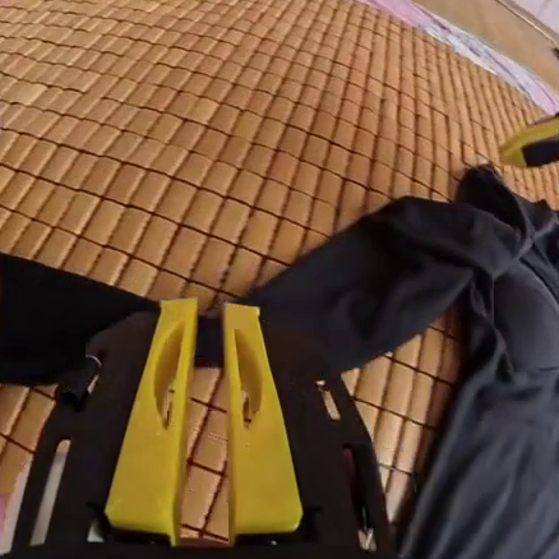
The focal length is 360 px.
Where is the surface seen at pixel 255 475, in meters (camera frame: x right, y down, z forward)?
(-0.004, 0.039, 0.066)

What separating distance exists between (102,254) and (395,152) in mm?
312

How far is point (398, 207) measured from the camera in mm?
327

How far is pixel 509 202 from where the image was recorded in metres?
0.362

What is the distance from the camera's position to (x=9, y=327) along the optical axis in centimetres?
21.1

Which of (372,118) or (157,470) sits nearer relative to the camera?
(157,470)

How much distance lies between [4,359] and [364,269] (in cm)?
28.9

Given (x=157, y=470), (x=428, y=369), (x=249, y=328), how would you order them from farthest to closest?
(x=428, y=369) → (x=249, y=328) → (x=157, y=470)

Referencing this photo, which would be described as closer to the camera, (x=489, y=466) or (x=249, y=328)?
(x=249, y=328)

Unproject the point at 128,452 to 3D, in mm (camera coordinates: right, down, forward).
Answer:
(-31, 36, 65)

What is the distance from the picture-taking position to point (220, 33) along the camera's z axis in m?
0.402

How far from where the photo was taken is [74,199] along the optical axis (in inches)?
10.34

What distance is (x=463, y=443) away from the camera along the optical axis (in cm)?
26.5

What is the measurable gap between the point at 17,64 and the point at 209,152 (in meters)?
0.280

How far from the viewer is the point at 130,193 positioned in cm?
27.6

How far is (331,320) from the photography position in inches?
10.72

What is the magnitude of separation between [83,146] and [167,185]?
0.094 metres

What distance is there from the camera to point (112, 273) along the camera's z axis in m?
0.246

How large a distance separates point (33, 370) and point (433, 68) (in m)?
0.656

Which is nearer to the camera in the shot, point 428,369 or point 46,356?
point 46,356

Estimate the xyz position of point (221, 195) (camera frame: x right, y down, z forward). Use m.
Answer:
(-0.047, -0.071, 0.296)

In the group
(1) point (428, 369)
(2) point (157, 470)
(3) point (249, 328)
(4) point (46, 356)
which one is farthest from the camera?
(1) point (428, 369)

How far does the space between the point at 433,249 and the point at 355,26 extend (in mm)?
415
